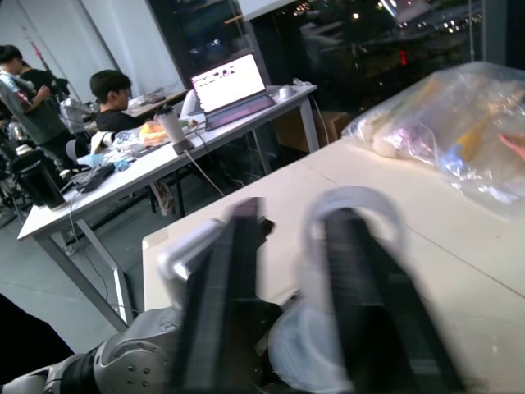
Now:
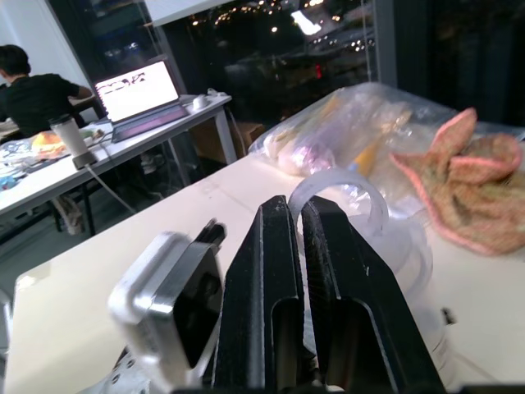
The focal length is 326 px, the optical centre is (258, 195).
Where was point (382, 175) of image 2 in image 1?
[489, 156]
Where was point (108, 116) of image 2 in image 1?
[202, 107]
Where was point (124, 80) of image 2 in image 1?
[216, 74]
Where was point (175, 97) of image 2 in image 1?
[262, 88]
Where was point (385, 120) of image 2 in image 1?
[494, 100]
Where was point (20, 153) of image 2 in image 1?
[131, 141]
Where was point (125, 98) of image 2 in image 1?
[216, 90]
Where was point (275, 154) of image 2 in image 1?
[369, 137]
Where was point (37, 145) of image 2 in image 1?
[143, 134]
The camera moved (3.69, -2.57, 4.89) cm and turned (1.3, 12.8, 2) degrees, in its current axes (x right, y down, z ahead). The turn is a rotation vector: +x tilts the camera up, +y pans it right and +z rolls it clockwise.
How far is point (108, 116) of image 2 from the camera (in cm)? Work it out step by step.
In image 1: (202, 107)
Lens distortion: small
Without the rotation = (202, 107) rotated by (-1.3, -12.8, -2) degrees = (120, 113)
Parallax in x = 120 - 108 = 12 px
Pixels from centre = 120 - 258 = -138 px
Depth = (focal length * move right - pixels from centre * move ahead) / parallax = (326 * 3.69 - (-138) * 4.89) / 12 = (1202.94 - (-674.82)) / 12 = 1877.76 / 12 = 156.5 cm
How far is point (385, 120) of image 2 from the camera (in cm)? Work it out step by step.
In image 1: (494, 100)
Lens distortion: small
Without the rotation = (494, 100) rotated by (-1.3, -12.8, -2) degrees = (393, 113)
Parallax in x = 393 - 385 = 8 px, too small to triangulate
Estimated depth ~ 60.9 cm
